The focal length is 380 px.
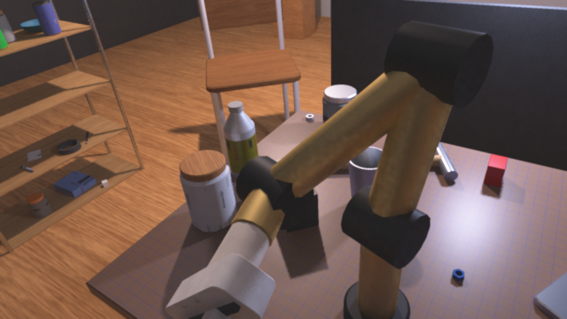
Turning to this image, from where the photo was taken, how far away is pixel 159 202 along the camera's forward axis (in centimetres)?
179.9

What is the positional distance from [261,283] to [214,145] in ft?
6.196

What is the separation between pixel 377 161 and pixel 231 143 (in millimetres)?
298

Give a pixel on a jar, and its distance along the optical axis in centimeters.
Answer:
(208,190), 65.4 centimeters

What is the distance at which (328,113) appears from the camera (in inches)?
36.74

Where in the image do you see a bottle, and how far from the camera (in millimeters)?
(239,138), 784 millimeters

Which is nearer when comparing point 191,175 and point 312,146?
point 312,146

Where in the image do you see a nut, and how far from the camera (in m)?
(459, 273), 0.597 m

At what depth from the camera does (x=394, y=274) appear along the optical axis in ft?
1.503

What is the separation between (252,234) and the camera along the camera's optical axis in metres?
0.415

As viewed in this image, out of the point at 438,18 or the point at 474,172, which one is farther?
the point at 438,18

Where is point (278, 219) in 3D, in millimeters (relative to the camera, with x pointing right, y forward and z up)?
(-6, 445, -69)

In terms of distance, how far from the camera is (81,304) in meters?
1.362

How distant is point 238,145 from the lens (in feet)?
2.606

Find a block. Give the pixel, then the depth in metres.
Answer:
(495,170), 0.745 metres

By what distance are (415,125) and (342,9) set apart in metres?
0.829

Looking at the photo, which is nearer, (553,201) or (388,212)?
(388,212)

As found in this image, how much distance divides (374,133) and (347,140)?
2.8 centimetres

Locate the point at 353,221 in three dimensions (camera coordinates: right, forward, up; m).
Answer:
(0.079, 0.435, -0.071)

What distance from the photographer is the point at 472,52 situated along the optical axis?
0.334 metres

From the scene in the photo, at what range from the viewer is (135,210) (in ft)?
5.785
